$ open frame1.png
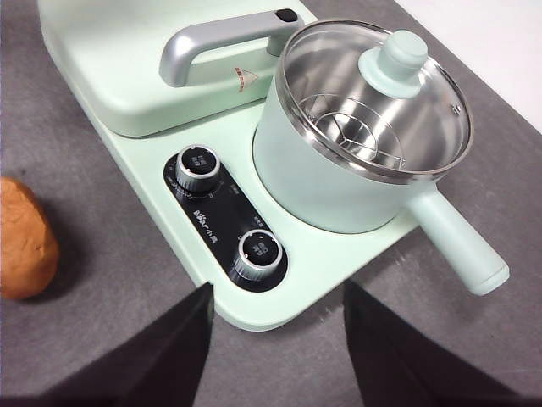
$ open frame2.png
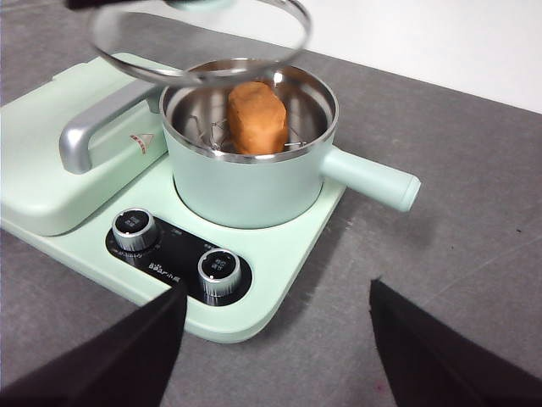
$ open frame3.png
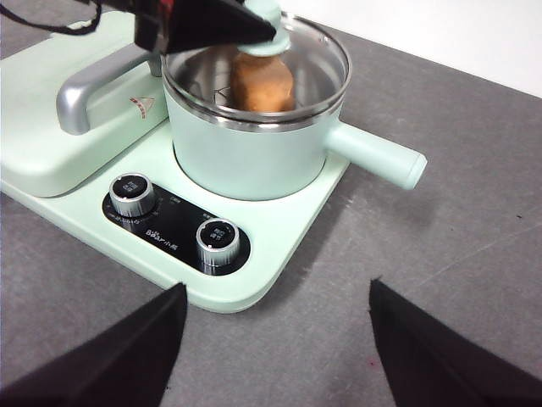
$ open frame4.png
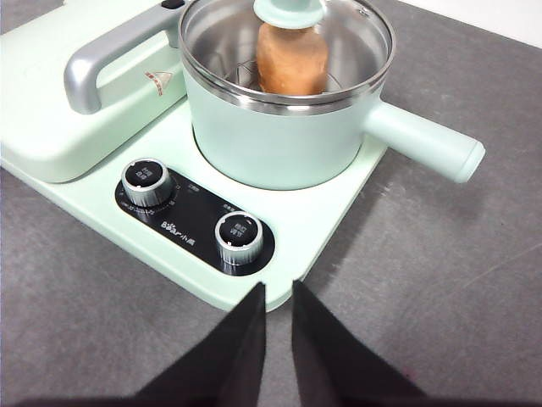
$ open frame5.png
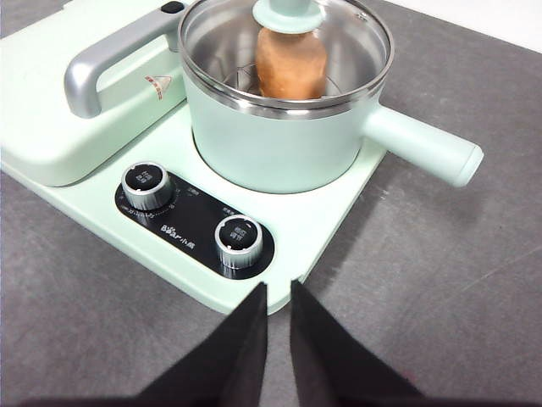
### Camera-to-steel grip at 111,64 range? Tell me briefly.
The steel grip at 111,64 sits about 29.0 cm away.

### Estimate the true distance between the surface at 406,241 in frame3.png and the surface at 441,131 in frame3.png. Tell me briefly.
Around 20.8 cm.

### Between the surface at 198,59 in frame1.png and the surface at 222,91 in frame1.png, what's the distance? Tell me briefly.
Just about 3.1 cm.

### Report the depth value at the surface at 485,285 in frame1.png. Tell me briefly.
Somewhere near 26.4 cm.

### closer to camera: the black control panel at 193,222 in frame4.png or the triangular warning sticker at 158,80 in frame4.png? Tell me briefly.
The black control panel is closer.

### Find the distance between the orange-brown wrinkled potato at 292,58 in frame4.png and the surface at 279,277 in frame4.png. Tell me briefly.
I get 15.7 cm.

